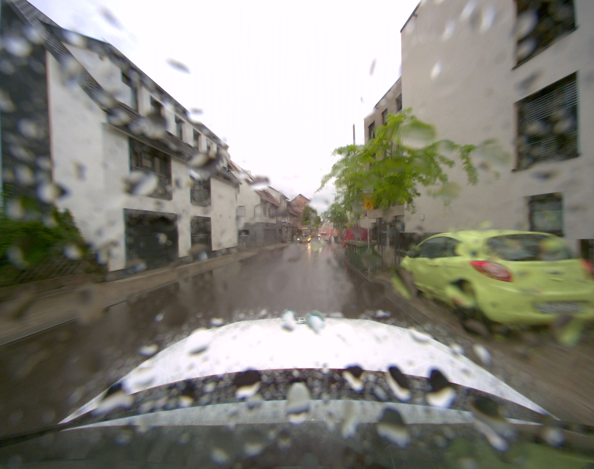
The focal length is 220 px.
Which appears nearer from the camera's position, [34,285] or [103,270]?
[34,285]

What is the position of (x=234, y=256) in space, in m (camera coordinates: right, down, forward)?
(-4.92, 1.68, 16.29)

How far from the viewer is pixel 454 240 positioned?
3.84 meters

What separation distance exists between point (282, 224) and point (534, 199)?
3447 centimetres

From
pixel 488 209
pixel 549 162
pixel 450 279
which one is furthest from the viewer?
pixel 488 209

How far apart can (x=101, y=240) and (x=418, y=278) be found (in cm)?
986

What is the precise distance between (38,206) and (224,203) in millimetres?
9618

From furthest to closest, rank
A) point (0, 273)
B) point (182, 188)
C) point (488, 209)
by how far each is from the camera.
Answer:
point (182, 188), point (488, 209), point (0, 273)

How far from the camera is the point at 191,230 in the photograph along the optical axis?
1236 cm

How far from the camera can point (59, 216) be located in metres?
7.77

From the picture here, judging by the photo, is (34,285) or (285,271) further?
(285,271)

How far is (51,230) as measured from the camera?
6.08 metres

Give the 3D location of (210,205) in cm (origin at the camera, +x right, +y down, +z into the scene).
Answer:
(-600, -183, 1467)

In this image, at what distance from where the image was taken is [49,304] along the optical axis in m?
5.22

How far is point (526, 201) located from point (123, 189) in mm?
14327

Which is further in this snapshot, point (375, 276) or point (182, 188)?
point (182, 188)

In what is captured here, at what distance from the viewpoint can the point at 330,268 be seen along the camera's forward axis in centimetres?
967

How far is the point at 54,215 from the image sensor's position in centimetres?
670

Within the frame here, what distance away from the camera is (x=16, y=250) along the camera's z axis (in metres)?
5.13

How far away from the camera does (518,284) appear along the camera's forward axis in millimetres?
2934

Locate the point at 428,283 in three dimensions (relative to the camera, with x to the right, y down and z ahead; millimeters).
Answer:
(2563, 1001, 4462)

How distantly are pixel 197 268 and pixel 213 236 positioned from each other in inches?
181

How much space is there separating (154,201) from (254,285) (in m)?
6.59
